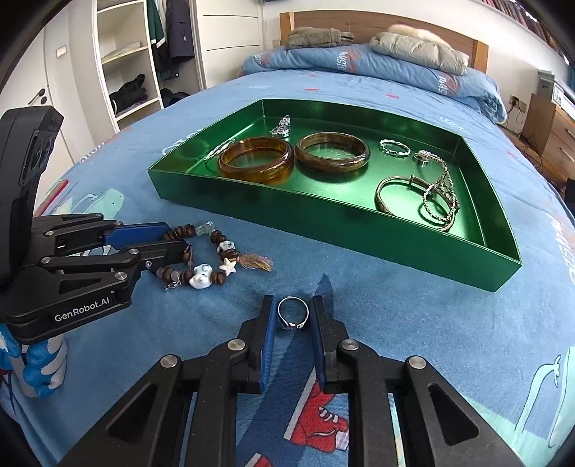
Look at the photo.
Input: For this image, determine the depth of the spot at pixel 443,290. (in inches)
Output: 4.4in
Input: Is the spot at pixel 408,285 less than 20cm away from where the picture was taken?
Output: Yes
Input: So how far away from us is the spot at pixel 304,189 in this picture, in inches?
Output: 7.0in
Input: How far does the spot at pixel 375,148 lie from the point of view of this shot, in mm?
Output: 224mm
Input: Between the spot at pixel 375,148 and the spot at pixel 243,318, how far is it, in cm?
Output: 22.3cm
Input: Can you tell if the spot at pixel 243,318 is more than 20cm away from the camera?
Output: No
